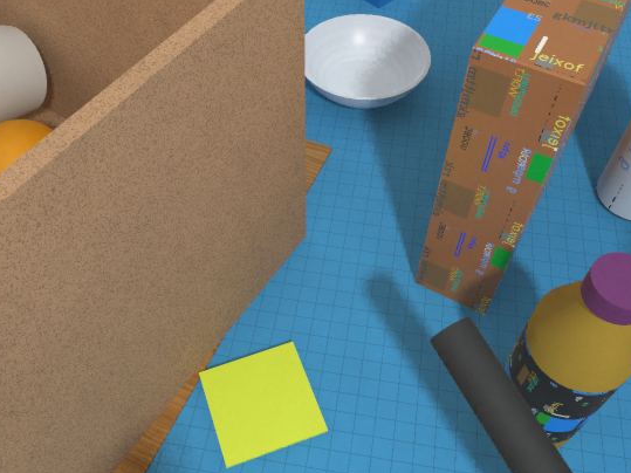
which is deeper point (x=184, y=312) or the bottle at (x=584, y=343)
Reply in plain English.
That would be point (x=184, y=312).
Figure out whether point (x=131, y=80) or the bowl at (x=364, y=60) is nearer the camera. Reply in plain English.
Should be point (x=131, y=80).
Distance of point (x=292, y=419) from the lens (cm)? Reply in plain English.
It's about 39.1 centimetres away.
From where the camera sits, does point (x=367, y=59) lie nearer than point (x=300, y=152)?
nope
Based on this photo, what's the distance between the bottle at (x=584, y=343) and point (x=292, y=419) (cm)? Reply in plain English.
Best guess: 17.7 centimetres.
How far into the scene is point (x=252, y=437), counting from the camera (cm)? Reply in plain English.
About 38.4 centimetres.
